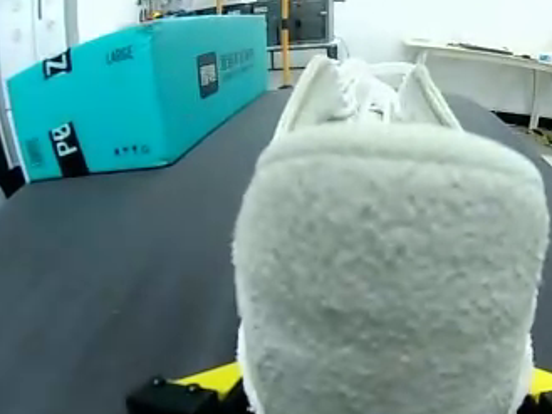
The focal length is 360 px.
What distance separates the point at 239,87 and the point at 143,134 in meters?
0.234

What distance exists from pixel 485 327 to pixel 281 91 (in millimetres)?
672

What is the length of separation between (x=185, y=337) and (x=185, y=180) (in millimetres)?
198

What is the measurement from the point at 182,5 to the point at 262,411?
3.419m

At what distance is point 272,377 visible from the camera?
64mm

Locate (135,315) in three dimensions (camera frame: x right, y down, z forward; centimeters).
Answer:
(-8.3, 5.8, 18.4)

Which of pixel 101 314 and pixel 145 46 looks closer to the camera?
pixel 101 314

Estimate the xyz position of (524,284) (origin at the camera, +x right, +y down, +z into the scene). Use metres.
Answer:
(0.043, 0.013, 0.050)

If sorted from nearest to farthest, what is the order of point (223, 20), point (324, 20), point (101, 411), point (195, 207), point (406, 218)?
1. point (406, 218)
2. point (101, 411)
3. point (195, 207)
4. point (223, 20)
5. point (324, 20)

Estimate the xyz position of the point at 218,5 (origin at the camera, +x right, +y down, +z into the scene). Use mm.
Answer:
(-525, -1497, 2350)

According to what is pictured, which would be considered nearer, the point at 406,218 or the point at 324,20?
the point at 406,218

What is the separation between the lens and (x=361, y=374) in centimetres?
5.8

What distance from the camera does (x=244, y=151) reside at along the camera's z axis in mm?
387

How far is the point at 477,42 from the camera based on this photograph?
2484 mm

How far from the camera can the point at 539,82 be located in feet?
8.173

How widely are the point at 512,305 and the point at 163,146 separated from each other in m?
0.368

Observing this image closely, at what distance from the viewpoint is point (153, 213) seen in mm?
288

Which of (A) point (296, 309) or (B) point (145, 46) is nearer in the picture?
(A) point (296, 309)

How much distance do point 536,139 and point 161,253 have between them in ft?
10.370

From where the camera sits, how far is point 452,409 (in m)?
0.054

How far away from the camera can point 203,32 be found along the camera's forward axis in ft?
1.354

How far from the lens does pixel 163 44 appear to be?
0.333m

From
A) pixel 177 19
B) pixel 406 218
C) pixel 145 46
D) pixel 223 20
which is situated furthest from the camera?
pixel 223 20
